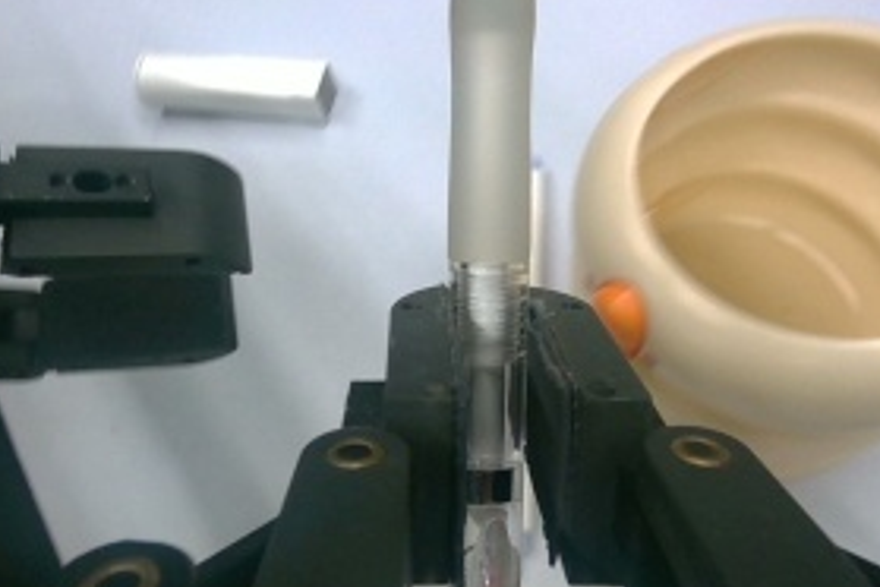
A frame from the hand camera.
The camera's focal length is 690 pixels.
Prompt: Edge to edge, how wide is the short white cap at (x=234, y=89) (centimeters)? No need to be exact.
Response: Maybe 3cm.

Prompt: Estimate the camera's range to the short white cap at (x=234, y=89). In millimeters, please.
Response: The short white cap at (x=234, y=89) sits about 295mm away.

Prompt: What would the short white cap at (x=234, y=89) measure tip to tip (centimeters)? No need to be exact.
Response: 9cm.

